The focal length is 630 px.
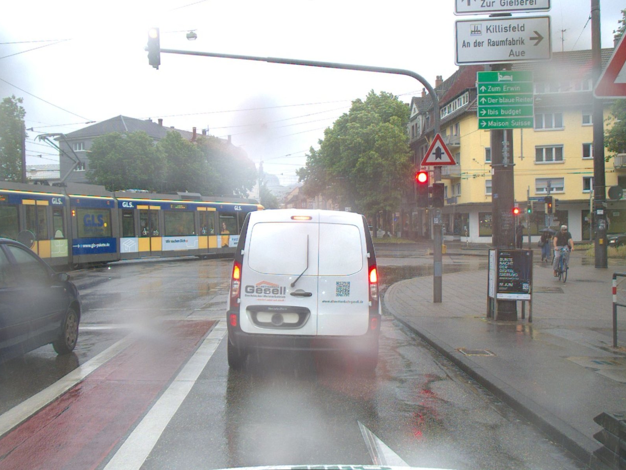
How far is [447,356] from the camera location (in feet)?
26.8

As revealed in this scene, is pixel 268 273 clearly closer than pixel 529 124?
Yes

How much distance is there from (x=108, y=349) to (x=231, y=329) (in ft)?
8.01

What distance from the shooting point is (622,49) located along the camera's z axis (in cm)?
382

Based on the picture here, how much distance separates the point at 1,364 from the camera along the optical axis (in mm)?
5687

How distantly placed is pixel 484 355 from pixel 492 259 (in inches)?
176

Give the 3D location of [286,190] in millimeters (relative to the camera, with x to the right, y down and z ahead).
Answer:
(-282, -464, 6870)

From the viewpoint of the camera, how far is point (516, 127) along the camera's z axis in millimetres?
11416

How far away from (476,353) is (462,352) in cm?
18

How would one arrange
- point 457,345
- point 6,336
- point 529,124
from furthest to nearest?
point 529,124
point 457,345
point 6,336

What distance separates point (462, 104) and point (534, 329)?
417 centimetres

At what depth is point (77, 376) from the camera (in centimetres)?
679

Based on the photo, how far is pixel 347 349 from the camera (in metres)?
6.78

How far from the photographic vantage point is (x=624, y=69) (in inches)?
149

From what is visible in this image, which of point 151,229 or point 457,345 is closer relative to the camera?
point 457,345

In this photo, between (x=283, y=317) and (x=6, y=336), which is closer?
(x=6, y=336)

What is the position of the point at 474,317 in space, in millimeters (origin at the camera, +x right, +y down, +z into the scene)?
(3001, 1466, 11792)

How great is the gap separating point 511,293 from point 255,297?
640cm

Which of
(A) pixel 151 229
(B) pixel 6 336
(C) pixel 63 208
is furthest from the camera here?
(A) pixel 151 229

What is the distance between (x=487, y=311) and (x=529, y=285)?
1.38 m

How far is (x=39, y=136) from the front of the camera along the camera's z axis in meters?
26.6

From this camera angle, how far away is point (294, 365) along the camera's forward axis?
6760mm

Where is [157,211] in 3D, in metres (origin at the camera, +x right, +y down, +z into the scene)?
(-7.61, -1.08, 30.82)
